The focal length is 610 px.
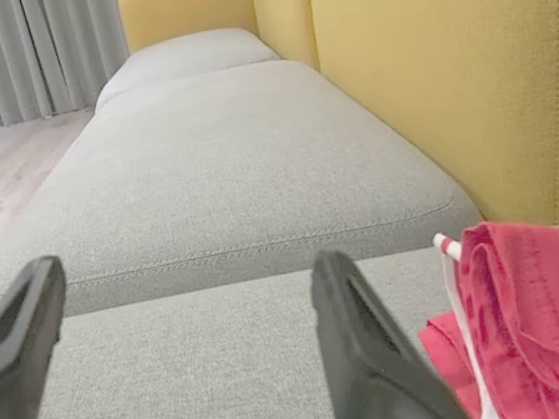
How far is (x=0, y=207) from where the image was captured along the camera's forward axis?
77.70 inches

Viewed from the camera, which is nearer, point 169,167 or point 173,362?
point 173,362

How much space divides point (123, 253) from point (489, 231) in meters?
0.445

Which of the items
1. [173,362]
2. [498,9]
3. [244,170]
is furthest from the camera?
[244,170]

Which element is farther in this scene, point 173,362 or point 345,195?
point 345,195

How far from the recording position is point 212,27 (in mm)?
2707

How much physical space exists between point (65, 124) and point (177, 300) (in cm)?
295.4

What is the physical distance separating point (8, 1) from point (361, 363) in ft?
12.335

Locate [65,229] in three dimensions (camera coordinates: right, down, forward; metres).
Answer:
(-0.242, 0.023, 0.669)

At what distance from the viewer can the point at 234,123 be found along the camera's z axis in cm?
93.5

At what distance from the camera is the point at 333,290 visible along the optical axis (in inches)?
3.98

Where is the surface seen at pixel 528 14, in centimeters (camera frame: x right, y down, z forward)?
(21.2, -16.8, 57.1)

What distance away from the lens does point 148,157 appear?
847mm

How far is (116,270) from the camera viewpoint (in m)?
0.601

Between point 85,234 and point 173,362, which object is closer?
point 173,362

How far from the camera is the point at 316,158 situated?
0.744 m

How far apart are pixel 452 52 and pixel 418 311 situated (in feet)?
1.402

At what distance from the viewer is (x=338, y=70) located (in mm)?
1355

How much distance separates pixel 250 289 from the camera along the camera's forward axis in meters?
0.458

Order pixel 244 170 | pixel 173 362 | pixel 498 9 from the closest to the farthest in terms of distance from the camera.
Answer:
pixel 173 362, pixel 498 9, pixel 244 170

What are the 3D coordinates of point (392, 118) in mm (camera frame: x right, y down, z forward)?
(168, -137, 975)

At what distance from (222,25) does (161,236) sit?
2.241 m
